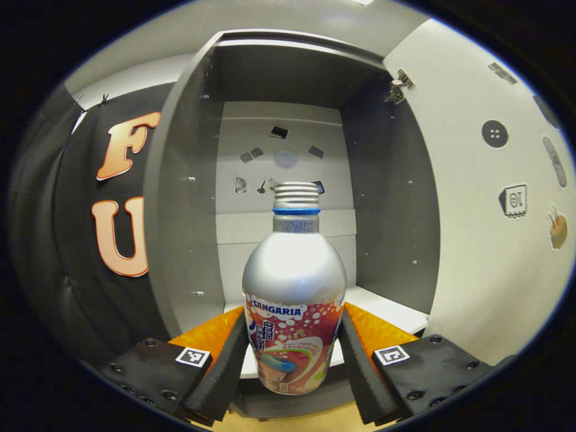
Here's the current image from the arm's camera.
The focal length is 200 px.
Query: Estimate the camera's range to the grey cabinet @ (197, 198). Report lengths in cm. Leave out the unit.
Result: 27.0
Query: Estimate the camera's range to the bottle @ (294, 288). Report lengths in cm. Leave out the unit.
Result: 8.6
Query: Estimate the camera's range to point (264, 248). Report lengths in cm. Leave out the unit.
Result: 10.3
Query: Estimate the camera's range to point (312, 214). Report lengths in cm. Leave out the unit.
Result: 10.4
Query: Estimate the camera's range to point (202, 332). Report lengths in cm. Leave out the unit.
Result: 8.9
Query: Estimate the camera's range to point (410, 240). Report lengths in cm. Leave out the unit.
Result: 29.9
